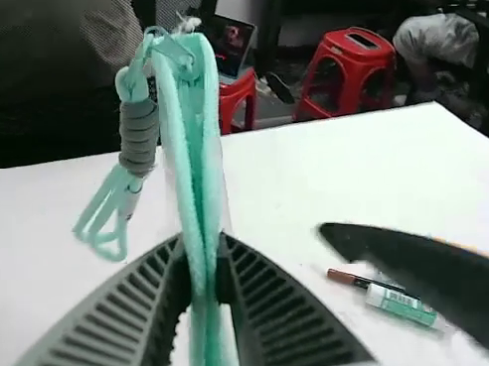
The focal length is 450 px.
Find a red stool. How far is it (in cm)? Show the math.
Position in the image: (358, 51)
Opposite edges: (306, 75), (394, 68)
Apparent size = √((394 - 306)² + (75 - 68)²) = 88 px
Real size ≈ 37.3 cm
Depth = focal length · real size / apparent size = 450 · 37.3 / 88 = 190.7 cm
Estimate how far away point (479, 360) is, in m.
0.390
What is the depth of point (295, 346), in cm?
8.7
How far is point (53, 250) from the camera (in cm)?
43.9
